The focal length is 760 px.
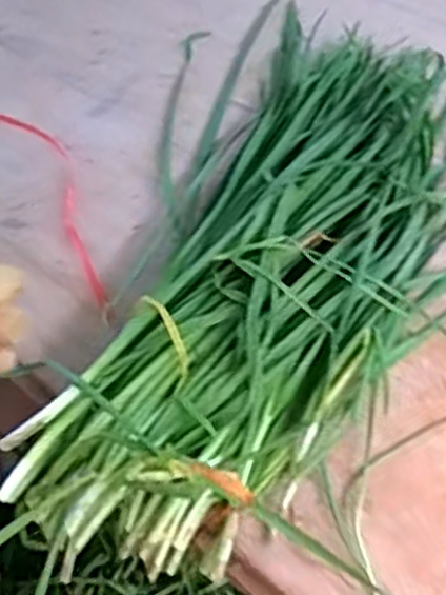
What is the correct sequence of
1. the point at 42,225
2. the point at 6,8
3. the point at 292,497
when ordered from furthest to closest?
the point at 6,8, the point at 42,225, the point at 292,497

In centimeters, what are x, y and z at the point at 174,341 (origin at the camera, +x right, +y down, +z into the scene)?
(-2.7, 2.3, 41.6)

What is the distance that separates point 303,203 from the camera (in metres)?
0.482

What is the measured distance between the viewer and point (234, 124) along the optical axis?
575mm

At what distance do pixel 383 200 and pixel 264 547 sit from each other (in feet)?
0.749

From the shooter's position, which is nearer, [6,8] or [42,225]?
[42,225]

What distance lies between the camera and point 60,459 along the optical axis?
0.396m

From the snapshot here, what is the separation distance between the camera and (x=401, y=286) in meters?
0.474

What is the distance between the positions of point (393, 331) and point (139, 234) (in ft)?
0.591

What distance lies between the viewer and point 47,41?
0.628 m

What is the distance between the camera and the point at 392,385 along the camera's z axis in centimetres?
45.2

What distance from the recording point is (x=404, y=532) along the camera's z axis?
0.413m

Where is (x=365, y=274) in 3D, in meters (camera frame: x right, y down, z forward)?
(0.084, -0.015, 0.457)

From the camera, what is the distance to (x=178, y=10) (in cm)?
66.6

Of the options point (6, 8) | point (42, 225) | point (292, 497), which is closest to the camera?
point (292, 497)

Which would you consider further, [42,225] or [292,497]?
[42,225]

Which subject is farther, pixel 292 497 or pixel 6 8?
pixel 6 8

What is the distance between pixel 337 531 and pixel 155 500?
96 mm

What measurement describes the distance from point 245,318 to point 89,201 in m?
0.177

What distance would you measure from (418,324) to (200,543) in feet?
0.604

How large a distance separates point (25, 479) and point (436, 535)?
21.1 cm

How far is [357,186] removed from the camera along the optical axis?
1.642 ft

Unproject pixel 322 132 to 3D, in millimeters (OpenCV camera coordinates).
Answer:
(71, -118, 538)
